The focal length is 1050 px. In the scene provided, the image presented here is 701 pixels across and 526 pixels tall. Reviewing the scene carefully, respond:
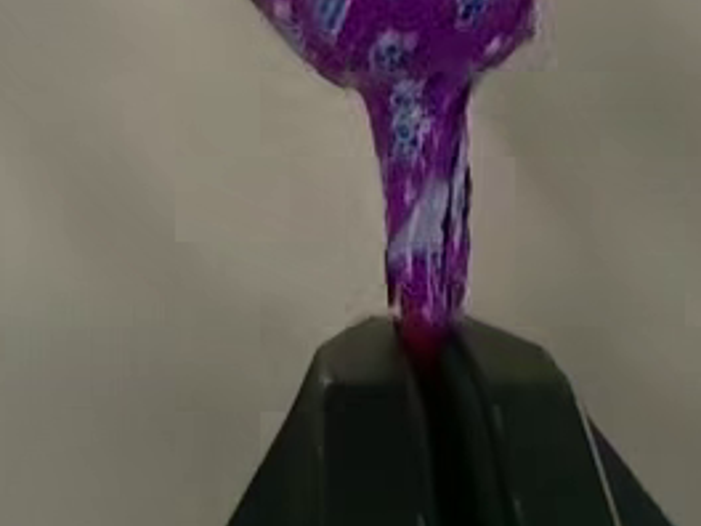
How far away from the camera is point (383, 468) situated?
69 mm

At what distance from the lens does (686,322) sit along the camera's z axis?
0.123m

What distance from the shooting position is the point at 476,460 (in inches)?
2.79

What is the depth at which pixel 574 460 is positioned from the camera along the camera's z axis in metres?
0.069

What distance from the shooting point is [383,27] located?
0.094 m

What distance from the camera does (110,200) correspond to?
128 millimetres
